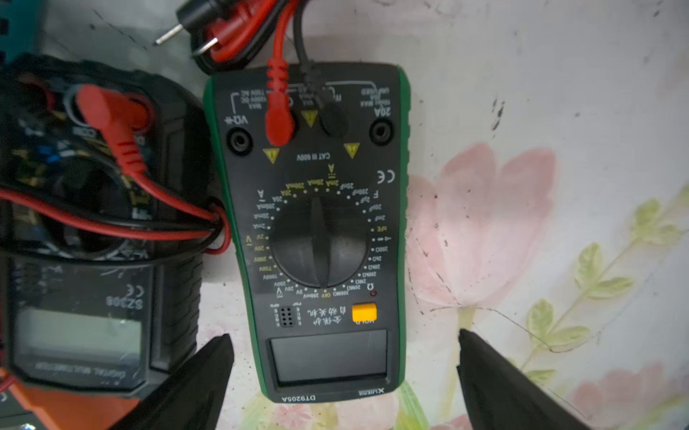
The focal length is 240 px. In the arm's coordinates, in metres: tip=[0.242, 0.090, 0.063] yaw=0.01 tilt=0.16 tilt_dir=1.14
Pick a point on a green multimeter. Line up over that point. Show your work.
Green multimeter: at (317, 238)
Spot straight below the gripper: (338, 296)
Error right in the picture ≈ -0.010 m
Error up in the picture ≈ 0.035 m
Picture right, in the arm's axes = (cos(yaw), sin(yaw)) = (cos(0.01), sin(0.01)) = (1.000, 0.010)
Picture up, in the arm's axes = (-sin(yaw), cos(yaw)) = (-0.010, 1.000)
Move = error right × picture right + error up × picture up = -0.010 × (1.000, 0.010) + 0.035 × (-0.010, 1.000) = (-0.010, 0.035) m
Target = tip + move = (0.242, 0.090) + (-0.010, 0.035) = (0.232, 0.125) m
Distance to move = √((-0.010)² + 0.035²) = 0.036 m
Lined up to begin with (within 0.02 m)? 0.036 ≥ 0.02, so no
